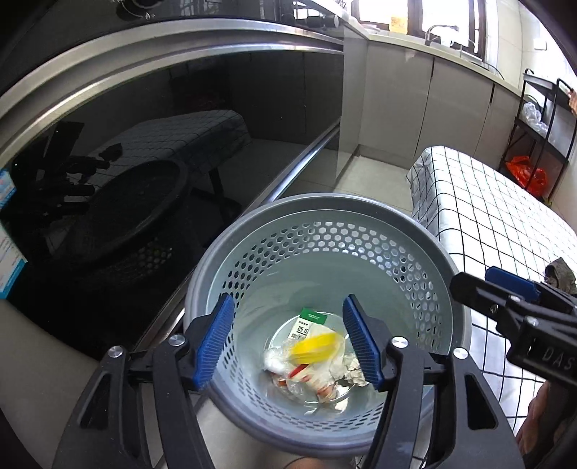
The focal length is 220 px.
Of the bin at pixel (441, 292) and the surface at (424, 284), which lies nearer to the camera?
the bin at pixel (441, 292)
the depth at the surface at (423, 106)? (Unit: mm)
849 millimetres
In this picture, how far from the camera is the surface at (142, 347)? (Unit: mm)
212 millimetres
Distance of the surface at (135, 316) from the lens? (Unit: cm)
20.7 centimetres
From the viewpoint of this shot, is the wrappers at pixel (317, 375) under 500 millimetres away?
yes
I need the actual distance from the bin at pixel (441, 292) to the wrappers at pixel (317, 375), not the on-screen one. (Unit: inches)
8.2 inches
